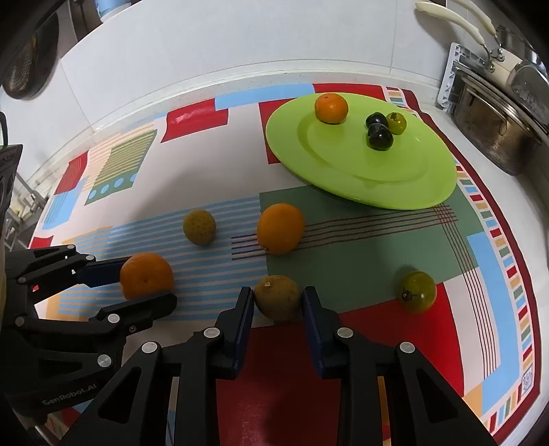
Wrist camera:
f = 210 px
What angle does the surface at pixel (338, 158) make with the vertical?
88°
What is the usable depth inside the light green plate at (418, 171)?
0.6 inches
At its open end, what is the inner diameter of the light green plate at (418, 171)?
7.7 inches
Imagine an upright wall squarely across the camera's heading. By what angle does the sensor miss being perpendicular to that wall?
34°
